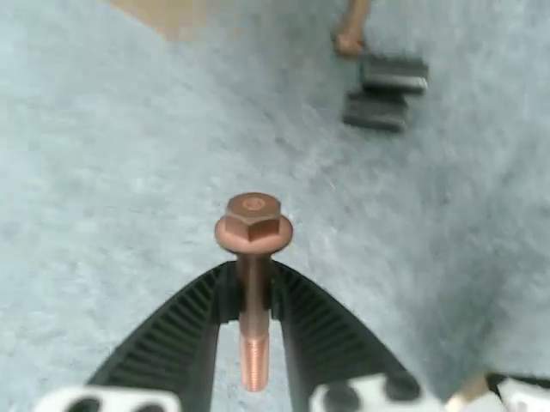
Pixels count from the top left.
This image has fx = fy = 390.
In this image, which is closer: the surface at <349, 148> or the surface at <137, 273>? the surface at <349, 148>
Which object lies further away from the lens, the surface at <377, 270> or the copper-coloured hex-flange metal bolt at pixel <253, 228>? the surface at <377, 270>
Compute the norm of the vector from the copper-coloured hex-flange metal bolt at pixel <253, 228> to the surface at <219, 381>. 8.8 inches
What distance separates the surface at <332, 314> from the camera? 4.0 inches
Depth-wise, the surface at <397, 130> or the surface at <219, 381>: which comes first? the surface at <397, 130>
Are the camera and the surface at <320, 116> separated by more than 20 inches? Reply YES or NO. NO
